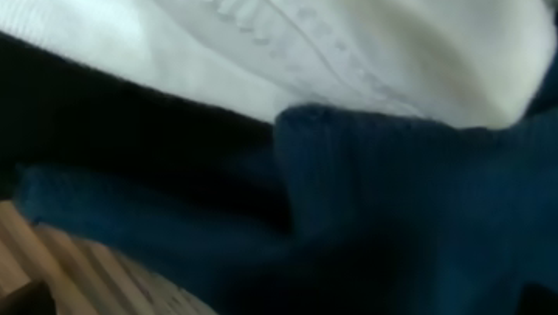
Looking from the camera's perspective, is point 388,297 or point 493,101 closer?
point 493,101

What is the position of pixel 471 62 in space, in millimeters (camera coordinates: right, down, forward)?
(26, -13, 66)

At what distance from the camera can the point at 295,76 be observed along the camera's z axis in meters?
0.07

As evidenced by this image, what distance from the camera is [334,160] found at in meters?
0.08

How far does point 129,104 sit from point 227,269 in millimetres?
35

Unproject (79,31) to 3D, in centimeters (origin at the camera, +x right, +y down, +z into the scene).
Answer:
(-2.5, -1.6, 6.3)

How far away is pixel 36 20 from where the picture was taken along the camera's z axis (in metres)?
0.06

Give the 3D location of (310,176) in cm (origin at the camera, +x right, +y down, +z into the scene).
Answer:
(0.5, 0.3, 7.9)

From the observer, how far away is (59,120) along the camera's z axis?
0.279 ft

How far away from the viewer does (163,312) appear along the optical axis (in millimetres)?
112

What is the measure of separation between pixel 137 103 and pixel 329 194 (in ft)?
0.12

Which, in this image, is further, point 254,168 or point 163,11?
point 254,168

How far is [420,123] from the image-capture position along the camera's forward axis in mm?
77

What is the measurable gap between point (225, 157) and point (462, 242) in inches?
1.81

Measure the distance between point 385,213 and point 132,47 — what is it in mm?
49

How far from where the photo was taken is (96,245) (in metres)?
0.10

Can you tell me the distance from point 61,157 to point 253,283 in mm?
42

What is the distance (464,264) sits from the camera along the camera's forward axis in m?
0.10

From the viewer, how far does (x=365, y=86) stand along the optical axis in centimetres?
6.9

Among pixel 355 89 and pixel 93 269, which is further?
pixel 93 269

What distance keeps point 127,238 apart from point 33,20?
0.04m
